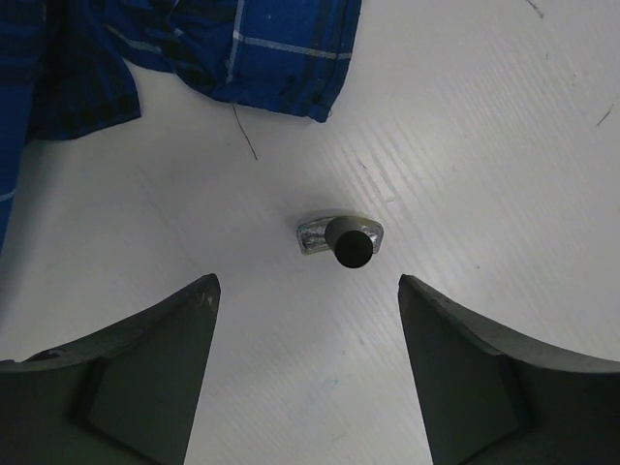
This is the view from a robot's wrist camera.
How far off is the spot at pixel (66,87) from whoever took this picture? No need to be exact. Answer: About 17cm.
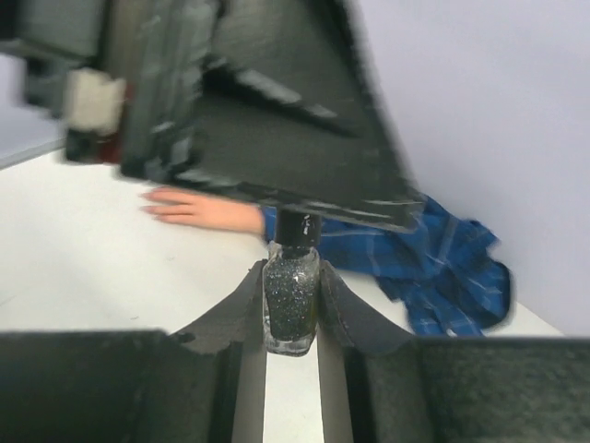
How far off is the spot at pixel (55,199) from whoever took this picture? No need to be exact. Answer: About 55cm.
